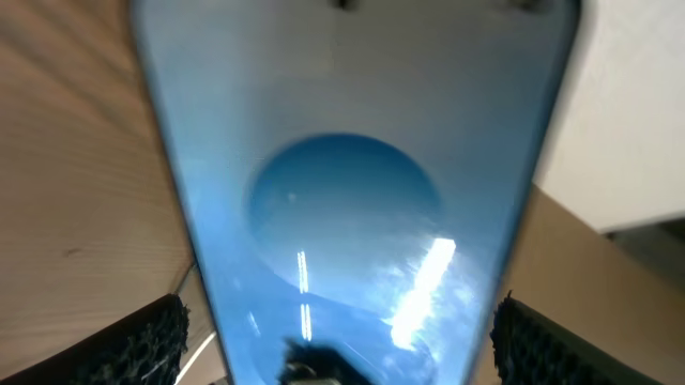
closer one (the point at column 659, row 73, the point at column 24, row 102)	The point at column 24, row 102.
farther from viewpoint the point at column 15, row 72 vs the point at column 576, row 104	The point at column 576, row 104.
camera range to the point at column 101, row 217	0.217m.
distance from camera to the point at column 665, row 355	0.658m.
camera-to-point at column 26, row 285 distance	0.211m.
